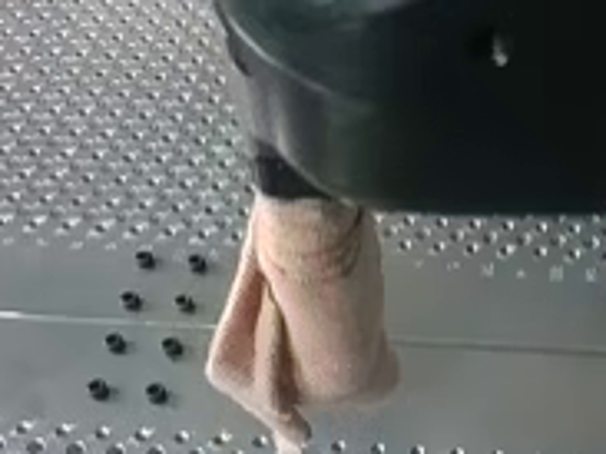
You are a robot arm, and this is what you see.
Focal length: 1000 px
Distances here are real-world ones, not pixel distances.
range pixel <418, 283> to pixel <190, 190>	0.159m
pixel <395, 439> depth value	0.499m
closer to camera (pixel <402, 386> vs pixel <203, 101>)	pixel <402, 386>
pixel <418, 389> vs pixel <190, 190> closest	pixel <418, 389>
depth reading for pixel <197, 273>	0.591m
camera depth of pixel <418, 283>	0.568m
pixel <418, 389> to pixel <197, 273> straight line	0.151m
